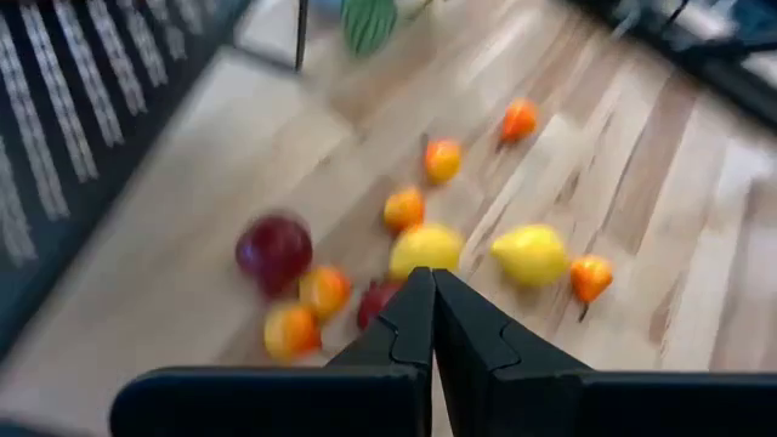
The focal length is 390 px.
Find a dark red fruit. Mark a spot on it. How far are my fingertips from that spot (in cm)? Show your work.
Where the fingertips would meet: pixel (427, 290), depth ≈ 11.0 cm
Dark red fruit: pixel (273, 250), depth ≈ 23.3 cm
Forward = object depth - fingertip depth = 23.3 - 11.0 = 12.3 cm
Right of the fingertips ≈ -8.0 cm
Down from the fingertips ≈ -0.2 cm
Total distance = sqrt(forward^2 + right^2 + down^2) = sqrt(12.3^2 + (-8.0)^2 + (-0.2)^2) = 14.7 cm
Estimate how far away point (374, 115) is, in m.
0.348
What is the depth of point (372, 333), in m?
0.069
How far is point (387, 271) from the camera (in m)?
0.289
